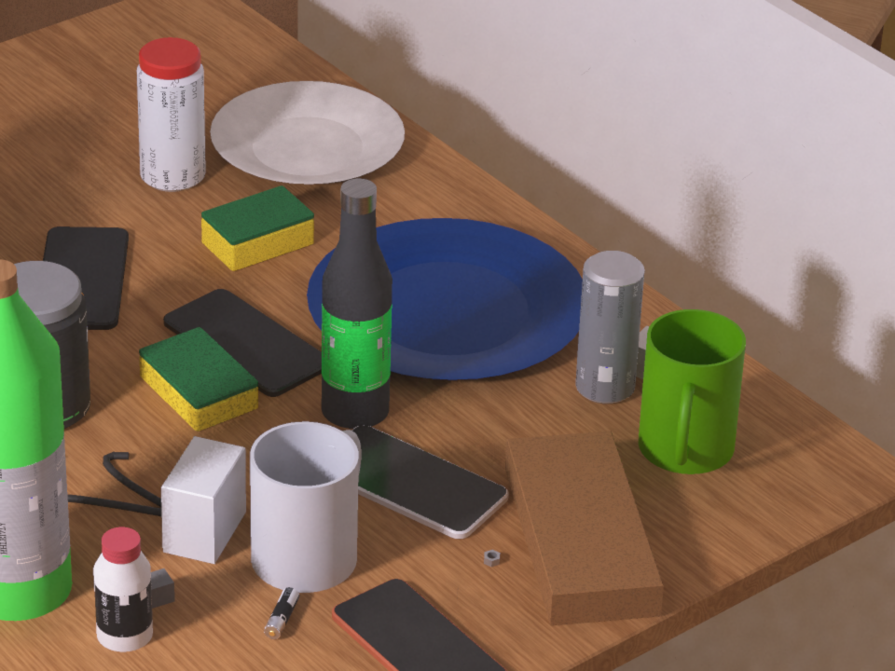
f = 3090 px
As the crow flies, the bottle at pixel (123, 592) to the block at pixel (203, 499) is 0.4 ft.
Seen from the camera, the block at pixel (203, 499) lies at a depth of 8.2 ft.
The spot at pixel (740, 319) appears at a camera distance of 9.9 ft.
